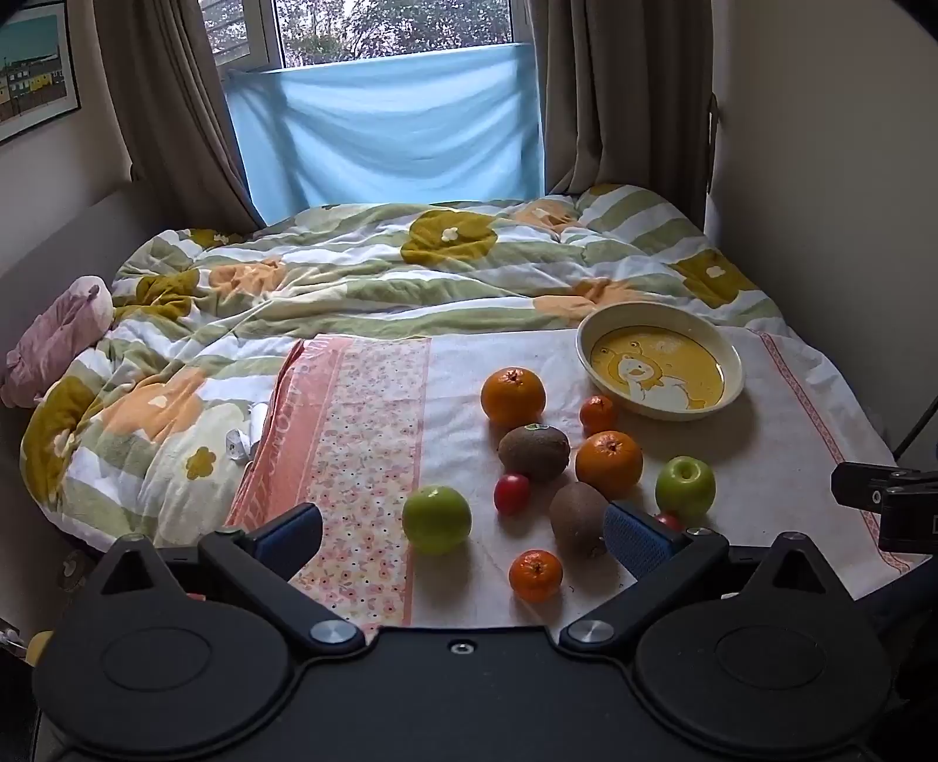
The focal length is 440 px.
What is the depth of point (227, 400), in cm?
79.3
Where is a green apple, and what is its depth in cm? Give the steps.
Location: (438, 517)
Edges: (402, 519), (471, 519)
Size in pixels = 471 - 402 = 69 px
Physical size ~ 5.2 cm
Depth = focal length * physical size / size in pixels = 440 * 5.2 / 69 = 33.2 cm
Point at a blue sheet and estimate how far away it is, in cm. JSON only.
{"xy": [444, 125], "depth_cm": 137.3}
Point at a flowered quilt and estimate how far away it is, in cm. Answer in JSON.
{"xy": [122, 451], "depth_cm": 65.3}
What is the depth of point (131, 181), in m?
1.180
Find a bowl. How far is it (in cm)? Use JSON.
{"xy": [610, 318], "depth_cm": 51.6}
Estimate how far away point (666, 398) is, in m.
0.432
